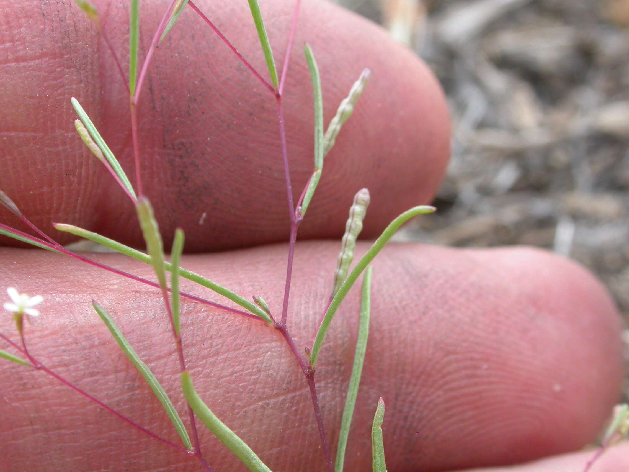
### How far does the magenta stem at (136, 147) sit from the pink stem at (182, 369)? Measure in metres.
Approx. 0.016 metres

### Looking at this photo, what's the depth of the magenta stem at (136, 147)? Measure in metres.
Approx. 0.062 metres

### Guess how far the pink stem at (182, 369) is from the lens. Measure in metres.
Approx. 0.060 metres

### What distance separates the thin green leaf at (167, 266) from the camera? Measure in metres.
Approx. 0.064 metres

